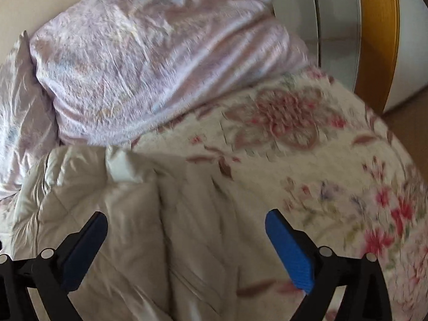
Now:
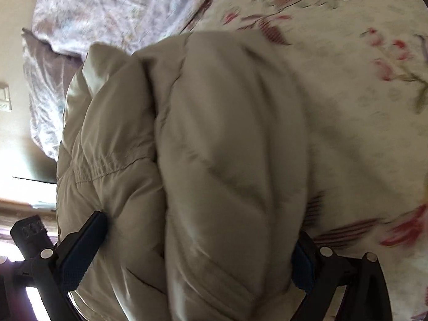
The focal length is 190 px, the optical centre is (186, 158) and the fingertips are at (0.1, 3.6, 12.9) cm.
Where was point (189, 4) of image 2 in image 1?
[166, 111]
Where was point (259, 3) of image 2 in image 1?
[221, 139]
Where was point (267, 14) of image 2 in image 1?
[224, 152]
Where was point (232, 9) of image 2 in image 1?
[201, 135]
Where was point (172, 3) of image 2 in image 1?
[155, 105]
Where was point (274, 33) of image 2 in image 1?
[228, 170]
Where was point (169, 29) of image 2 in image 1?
[140, 122]
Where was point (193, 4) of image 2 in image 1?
[171, 114]
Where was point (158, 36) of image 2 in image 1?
[129, 123]
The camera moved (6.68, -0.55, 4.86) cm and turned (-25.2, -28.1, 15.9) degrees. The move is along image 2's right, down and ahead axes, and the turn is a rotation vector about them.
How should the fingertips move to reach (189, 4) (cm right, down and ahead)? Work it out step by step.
In image 1: (166, 111)
Lens distortion: large, but it has little effect on this depth
Corrected for the turn = (166, 111) rotated by (25.2, 28.1, -15.9) degrees = (239, -9)
Shift in x = 239 - 189 = 50 px
Pixels from centre = 239 - 186 = 53 px
Depth = (focal length × move right - pixels from centre × move ahead) / shift = (190 × 6.68 - 53 × 4.86) / 50 = (1269.2 - 257.58) / 50 = 1011.62 / 50 = 20.2 cm
Right of the camera ≈ 0.4 cm
Down from the camera ≈ -21.5 cm
From the fingertips = (right, down, depth) - fingertips = (0.4, -21.5, 20.2) - (0.1, 3.6, 12.9) = (0.3, -25.1, 7.3) cm
Would closing now pinch that exact spot? no
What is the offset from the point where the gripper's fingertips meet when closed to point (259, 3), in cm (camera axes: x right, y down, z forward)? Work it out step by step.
In image 1: (221, 139)
Lens distortion: too large to triangulate
Estimated depth ≈ 12.8 cm
Right of the camera ≈ 7.0 cm
Down from the camera ≈ -15.0 cm
From the fingertips = (right, down, depth) - fingertips = (7.0, -15.0, 12.8) - (0.1, 3.6, 12.9) = (6.9, -18.6, -0.1) cm
Would closing now pinch that exact spot? no
